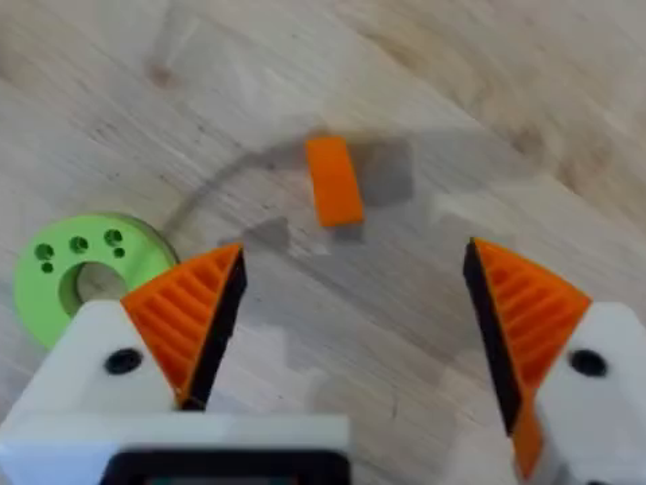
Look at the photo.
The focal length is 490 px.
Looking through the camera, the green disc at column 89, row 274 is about 30 cm away.
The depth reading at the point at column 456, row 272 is 31 cm.
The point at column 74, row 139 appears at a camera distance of 29 cm.
